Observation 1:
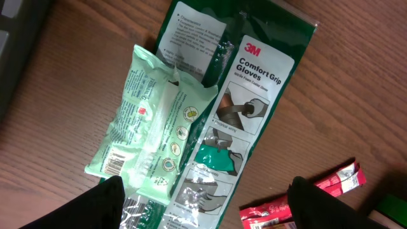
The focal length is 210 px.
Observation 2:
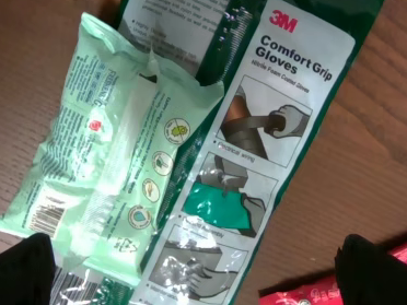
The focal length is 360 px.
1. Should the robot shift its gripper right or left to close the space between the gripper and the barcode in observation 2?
left
